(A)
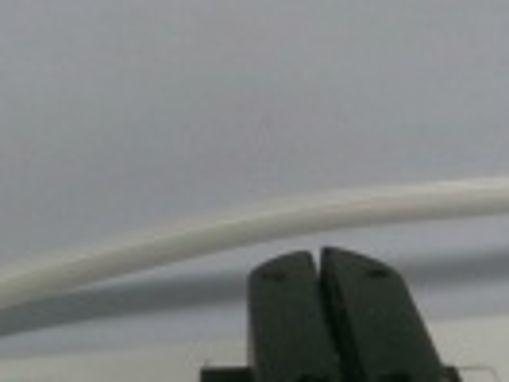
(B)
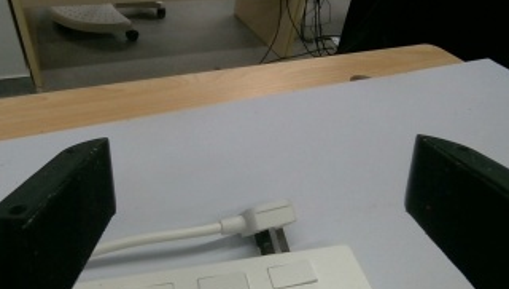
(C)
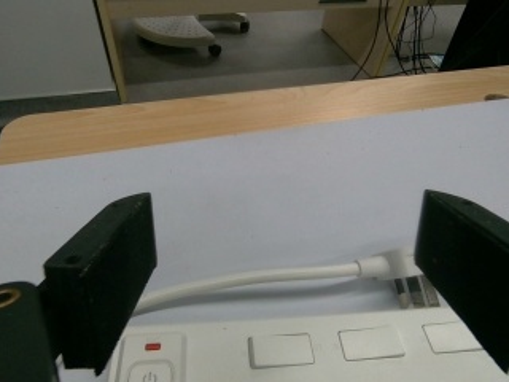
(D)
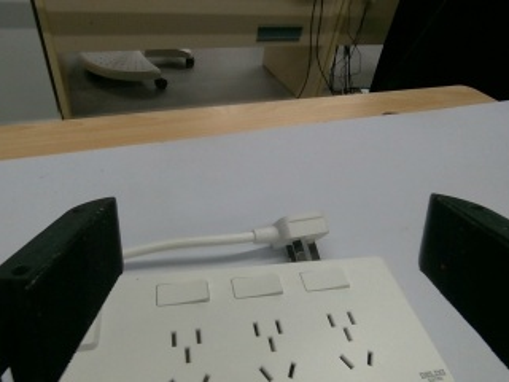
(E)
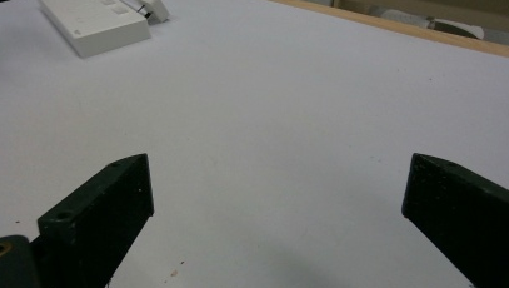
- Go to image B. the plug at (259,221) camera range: 24 centimetres
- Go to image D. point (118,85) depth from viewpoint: 165 centimetres
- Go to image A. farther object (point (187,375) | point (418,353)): point (187,375)
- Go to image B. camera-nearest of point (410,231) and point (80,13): point (410,231)
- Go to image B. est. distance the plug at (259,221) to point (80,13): 165 centimetres
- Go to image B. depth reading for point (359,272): 23 centimetres
